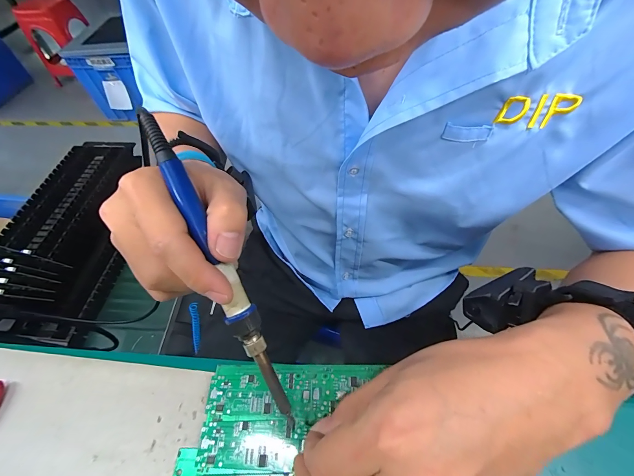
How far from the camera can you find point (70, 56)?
135.9cm

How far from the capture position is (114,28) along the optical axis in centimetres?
146.5

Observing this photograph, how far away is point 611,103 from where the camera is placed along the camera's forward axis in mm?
175

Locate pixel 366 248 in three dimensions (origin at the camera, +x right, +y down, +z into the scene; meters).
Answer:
(0.062, 0.013, 0.354)

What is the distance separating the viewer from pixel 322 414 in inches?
7.77

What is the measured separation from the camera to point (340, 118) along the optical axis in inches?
9.42

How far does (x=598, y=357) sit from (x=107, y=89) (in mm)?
1952

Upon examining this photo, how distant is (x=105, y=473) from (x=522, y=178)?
37.1 centimetres

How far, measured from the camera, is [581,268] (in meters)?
0.25

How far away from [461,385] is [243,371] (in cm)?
15.7

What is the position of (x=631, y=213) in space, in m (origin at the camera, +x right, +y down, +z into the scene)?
(0.239, -0.019, 0.217)

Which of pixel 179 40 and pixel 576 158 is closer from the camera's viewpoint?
pixel 576 158

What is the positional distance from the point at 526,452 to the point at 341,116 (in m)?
0.24

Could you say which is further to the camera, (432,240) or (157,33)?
(432,240)

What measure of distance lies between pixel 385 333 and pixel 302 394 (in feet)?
1.09

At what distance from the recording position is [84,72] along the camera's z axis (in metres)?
1.40

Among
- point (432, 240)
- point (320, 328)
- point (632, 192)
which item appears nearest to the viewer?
point (632, 192)

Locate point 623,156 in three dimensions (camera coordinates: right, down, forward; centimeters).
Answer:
(21.3, -5.7, 19.8)

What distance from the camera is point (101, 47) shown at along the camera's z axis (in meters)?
1.39

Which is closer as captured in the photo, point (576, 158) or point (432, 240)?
point (576, 158)

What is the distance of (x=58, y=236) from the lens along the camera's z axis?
1.750 ft

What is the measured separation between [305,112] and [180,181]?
12.6cm

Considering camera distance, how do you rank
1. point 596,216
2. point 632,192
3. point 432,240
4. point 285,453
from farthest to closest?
point 432,240 > point 596,216 > point 632,192 > point 285,453
